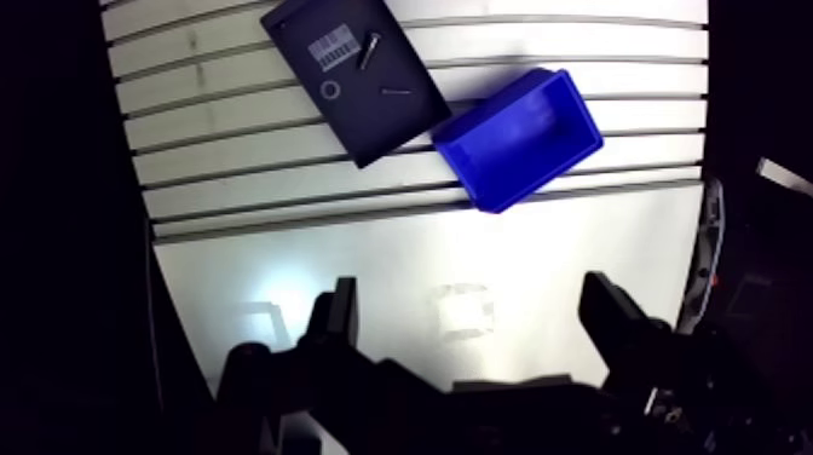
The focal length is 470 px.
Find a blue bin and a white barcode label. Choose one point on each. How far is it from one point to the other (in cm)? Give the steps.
Blue bin: at (514, 143), depth ~ 55.4 cm
White barcode label: at (334, 47), depth ~ 49.3 cm
Offset in the image plane ~ 23.8 cm
Depth offset = 55.4 - 49.3 = 6.1 cm
Straight-line distance = sqrt(offset in the image plane**2 + depth offset**2) = sqrt(23.8**2 + 6.1**2) = 24.6 cm
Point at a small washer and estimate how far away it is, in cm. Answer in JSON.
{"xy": [332, 88], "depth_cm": 51.3}
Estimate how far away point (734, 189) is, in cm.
161.6
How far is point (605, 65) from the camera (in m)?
0.510
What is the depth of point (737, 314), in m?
1.927
